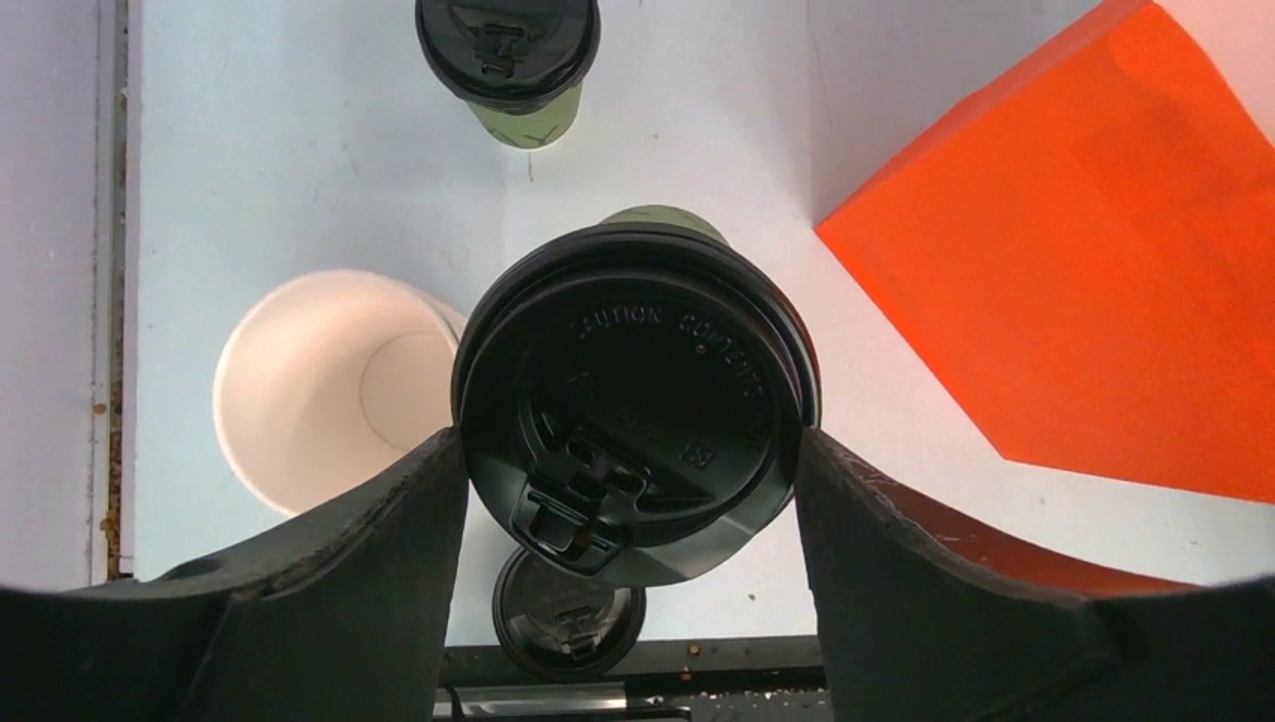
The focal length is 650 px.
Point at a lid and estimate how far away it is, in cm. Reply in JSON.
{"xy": [635, 376], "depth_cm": 13.8}
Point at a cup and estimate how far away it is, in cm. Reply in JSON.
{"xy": [307, 331], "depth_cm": 23.1}
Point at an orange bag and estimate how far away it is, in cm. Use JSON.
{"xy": [1056, 241], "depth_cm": 25.8}
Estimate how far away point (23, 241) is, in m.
0.385
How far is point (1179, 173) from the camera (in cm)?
19.6
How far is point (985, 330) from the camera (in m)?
0.350
